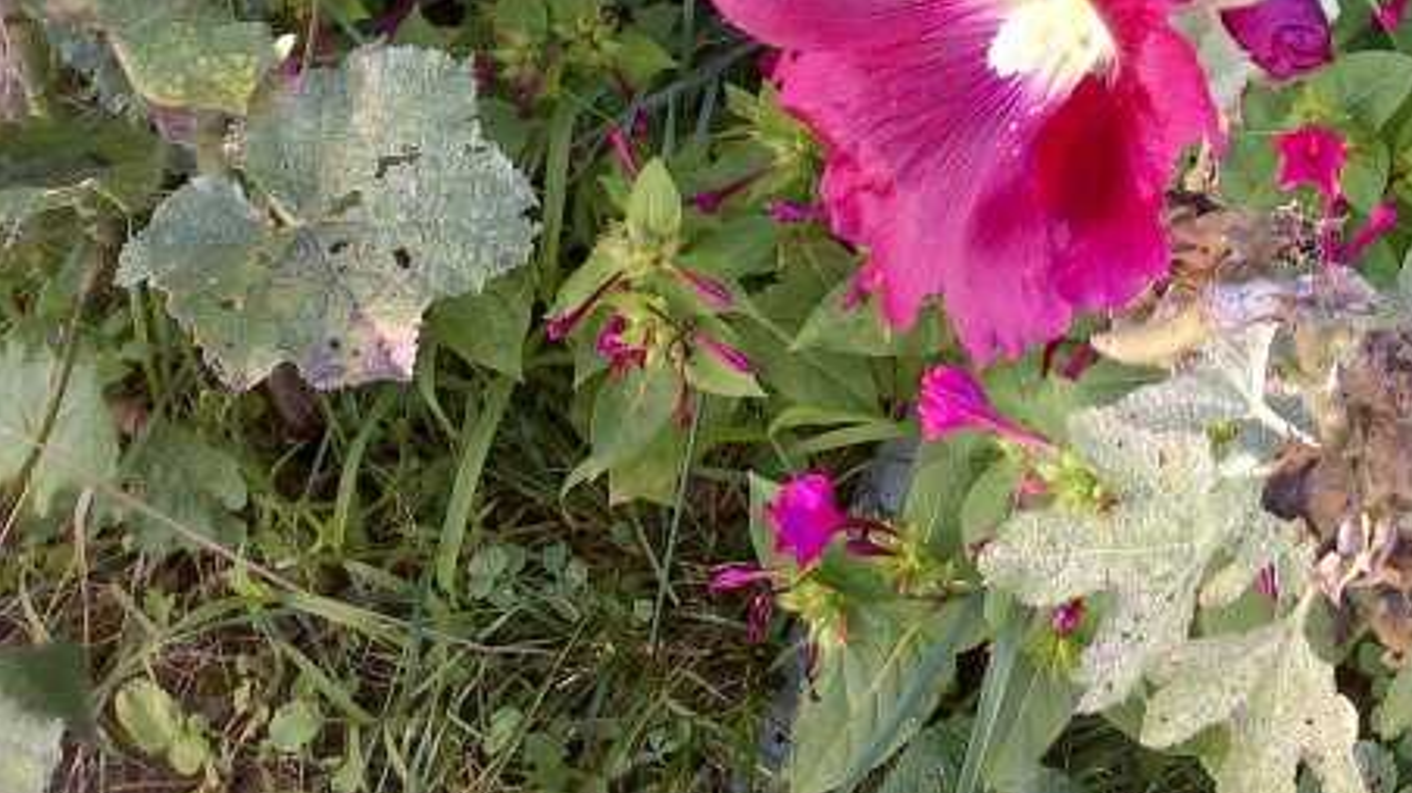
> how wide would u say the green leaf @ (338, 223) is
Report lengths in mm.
Roughly 77 mm.
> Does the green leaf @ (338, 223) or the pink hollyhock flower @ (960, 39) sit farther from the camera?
The green leaf.
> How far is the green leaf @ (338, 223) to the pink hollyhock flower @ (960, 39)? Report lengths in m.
Roughly 0.211 m.
